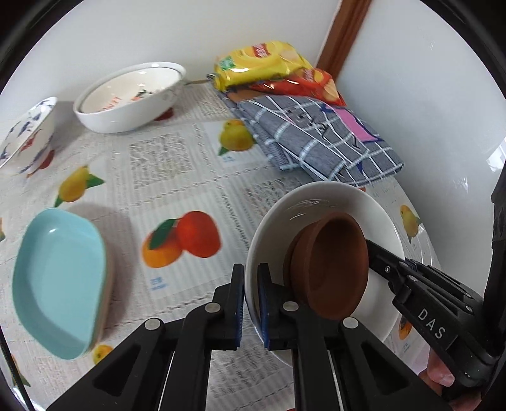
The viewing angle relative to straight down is 33°.
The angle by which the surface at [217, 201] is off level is 0°.
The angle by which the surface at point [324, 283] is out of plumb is 79°.
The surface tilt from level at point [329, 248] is 31°.
